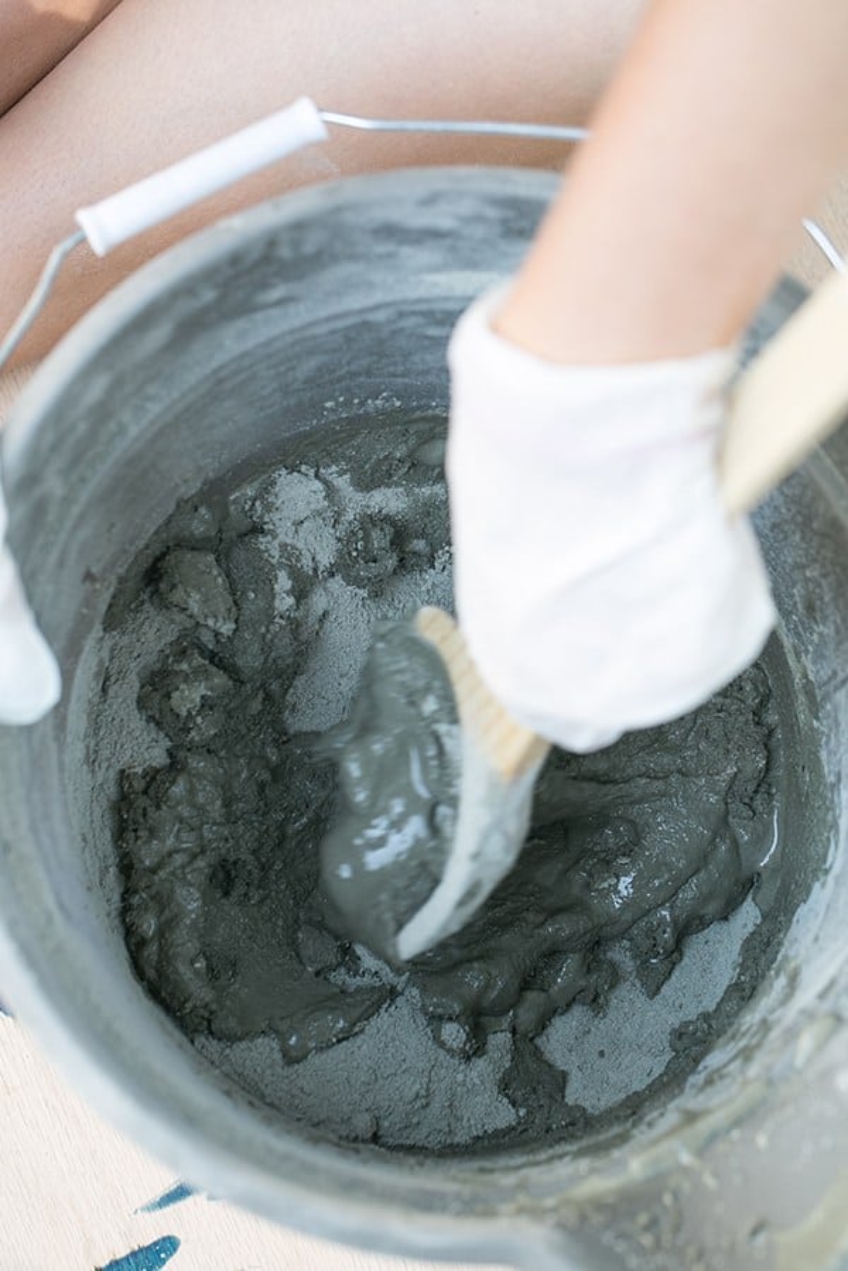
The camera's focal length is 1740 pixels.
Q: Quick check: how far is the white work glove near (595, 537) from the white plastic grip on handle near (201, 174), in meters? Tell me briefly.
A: Just about 0.181 meters.
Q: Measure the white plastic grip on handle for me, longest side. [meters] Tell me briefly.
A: About 0.084 meters, I think.
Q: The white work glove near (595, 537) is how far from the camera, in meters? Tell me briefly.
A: Around 0.494 meters.
